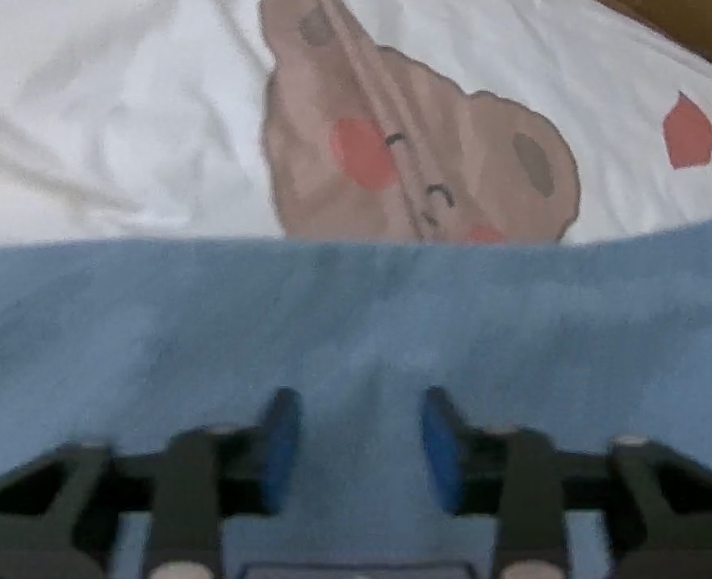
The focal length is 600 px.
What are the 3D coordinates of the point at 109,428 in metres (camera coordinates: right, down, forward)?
(-0.070, 0.040, 0.155)

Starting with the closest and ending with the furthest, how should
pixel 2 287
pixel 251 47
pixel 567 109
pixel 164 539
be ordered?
pixel 164 539 → pixel 2 287 → pixel 251 47 → pixel 567 109

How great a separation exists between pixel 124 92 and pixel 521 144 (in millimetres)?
192

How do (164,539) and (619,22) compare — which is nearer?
(164,539)

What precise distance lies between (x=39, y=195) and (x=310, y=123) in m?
0.12

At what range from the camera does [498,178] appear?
10.81 inches

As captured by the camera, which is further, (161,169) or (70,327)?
(161,169)

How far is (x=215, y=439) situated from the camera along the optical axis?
3.68 inches

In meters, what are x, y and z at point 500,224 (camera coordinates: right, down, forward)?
(0.067, -0.030, 0.267)

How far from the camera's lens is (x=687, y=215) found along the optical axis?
1.057ft

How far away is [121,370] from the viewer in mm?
161

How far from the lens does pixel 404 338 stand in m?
0.20

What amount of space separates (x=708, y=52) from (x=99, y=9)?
45.1cm

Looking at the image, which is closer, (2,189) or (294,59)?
(2,189)

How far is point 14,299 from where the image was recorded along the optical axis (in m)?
0.15

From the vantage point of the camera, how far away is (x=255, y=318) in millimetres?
184

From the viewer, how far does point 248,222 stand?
0.734 feet

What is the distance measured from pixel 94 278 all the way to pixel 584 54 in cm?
31.5

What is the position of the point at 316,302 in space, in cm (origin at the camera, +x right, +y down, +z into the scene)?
(-1.3, 0.4, 19.5)

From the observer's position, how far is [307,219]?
0.763 feet

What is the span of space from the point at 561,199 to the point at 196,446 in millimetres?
247

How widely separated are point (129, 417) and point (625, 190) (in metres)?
0.28

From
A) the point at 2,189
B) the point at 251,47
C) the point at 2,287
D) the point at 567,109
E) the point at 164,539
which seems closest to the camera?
the point at 164,539
